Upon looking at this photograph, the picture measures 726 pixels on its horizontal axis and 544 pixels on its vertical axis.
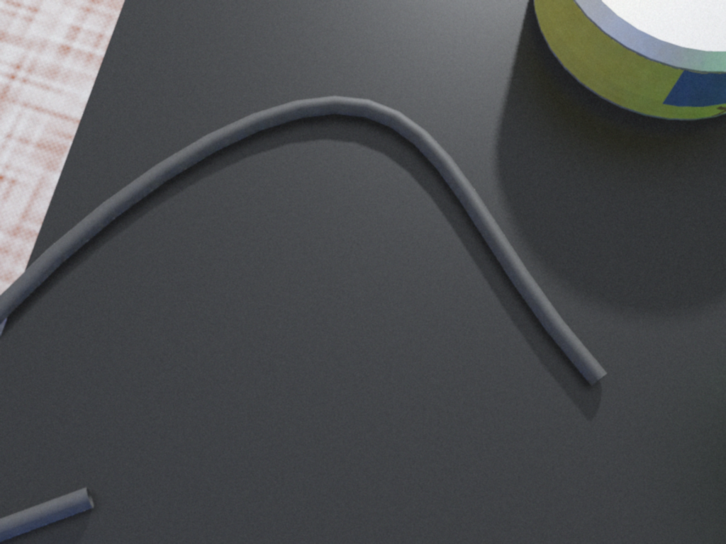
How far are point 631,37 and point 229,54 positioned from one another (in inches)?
4.75

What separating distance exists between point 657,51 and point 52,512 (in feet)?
0.670

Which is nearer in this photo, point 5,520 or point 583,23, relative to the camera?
point 5,520

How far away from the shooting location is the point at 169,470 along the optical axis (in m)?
0.257

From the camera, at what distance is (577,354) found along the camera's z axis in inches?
10.58

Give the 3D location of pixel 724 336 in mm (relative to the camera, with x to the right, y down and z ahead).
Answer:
(103, 19, 279)

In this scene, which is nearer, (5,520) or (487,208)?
(5,520)

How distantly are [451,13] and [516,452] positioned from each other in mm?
142

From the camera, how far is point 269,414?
263 millimetres

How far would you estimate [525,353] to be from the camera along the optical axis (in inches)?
10.77

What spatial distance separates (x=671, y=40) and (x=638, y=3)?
1.4 centimetres

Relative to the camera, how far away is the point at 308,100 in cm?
29.3

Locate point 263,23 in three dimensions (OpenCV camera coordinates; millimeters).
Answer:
(-32, -79, 309)

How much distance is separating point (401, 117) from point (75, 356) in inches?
4.60

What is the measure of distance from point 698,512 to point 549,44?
0.480 feet

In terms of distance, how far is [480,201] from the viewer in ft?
0.933

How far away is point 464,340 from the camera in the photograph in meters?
0.274

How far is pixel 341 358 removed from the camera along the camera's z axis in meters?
0.270

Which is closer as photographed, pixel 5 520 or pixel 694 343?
pixel 5 520

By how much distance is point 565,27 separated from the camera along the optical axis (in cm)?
29.2

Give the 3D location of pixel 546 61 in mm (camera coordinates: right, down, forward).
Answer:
(58, -67, 309)
